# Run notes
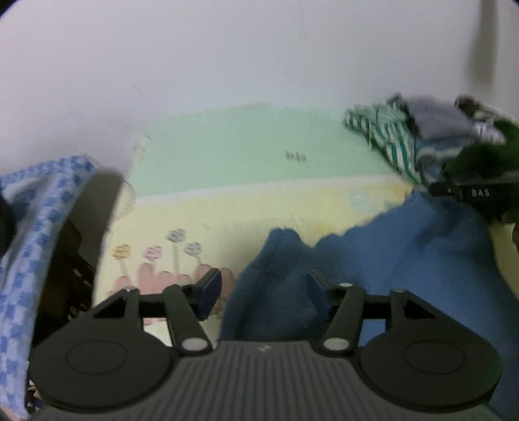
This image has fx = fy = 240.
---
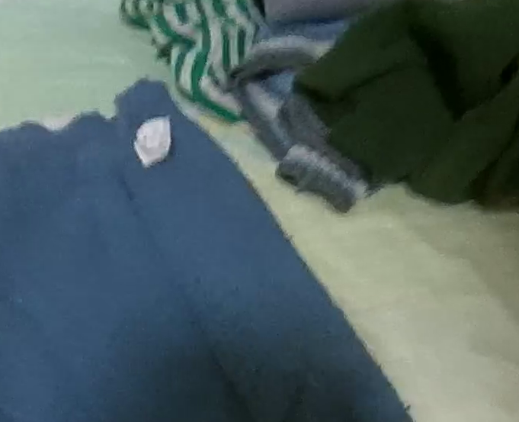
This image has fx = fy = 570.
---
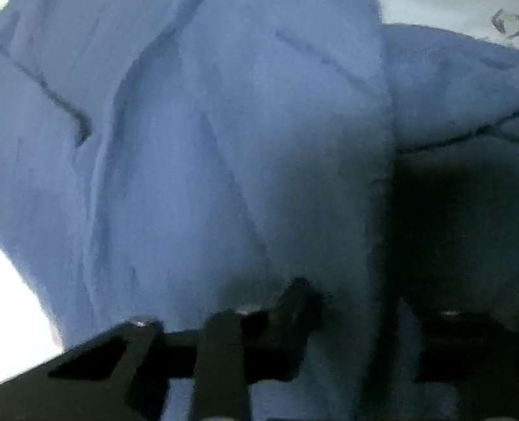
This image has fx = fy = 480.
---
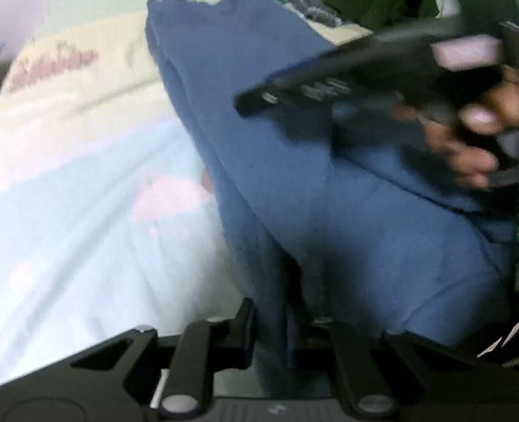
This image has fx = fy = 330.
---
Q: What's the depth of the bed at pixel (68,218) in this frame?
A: approx. 21.7 centimetres
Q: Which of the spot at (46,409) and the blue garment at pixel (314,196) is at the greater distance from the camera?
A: the blue garment at pixel (314,196)
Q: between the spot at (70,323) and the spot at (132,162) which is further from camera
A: the spot at (132,162)
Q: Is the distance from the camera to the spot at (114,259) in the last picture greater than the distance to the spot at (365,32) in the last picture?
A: no
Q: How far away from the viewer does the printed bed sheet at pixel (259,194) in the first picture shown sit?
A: approx. 29.1 centimetres
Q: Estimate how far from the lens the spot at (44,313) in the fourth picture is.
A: approx. 17.4 centimetres
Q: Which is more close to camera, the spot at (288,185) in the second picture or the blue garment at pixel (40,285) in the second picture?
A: the blue garment at pixel (40,285) in the second picture
